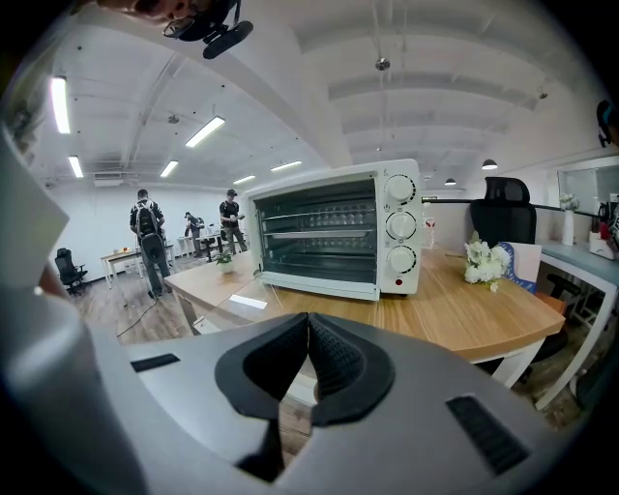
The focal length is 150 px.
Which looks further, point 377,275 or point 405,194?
point 377,275

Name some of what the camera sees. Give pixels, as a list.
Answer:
- glass door (241, 295)

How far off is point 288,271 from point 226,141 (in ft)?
16.222

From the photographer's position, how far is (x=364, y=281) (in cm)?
30.9

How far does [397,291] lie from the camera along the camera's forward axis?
256 millimetres

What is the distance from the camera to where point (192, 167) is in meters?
4.258

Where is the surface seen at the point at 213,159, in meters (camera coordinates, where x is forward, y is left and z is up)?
(4.165, 3.404, 2.969)

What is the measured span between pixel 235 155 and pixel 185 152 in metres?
1.670

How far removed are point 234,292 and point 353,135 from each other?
16.701 ft

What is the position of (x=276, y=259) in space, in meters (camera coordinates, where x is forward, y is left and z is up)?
(0.468, 0.111, -0.053)

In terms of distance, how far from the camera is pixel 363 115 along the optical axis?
292.4 centimetres

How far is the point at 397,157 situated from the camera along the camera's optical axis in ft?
15.052

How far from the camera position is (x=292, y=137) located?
3.859 metres

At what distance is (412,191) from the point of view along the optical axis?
21.0 centimetres

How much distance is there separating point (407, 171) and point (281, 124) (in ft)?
14.270

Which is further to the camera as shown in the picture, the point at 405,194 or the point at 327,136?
the point at 327,136

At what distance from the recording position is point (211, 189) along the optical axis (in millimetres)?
5548

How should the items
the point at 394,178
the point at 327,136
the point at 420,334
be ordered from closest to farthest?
the point at 420,334 → the point at 394,178 → the point at 327,136
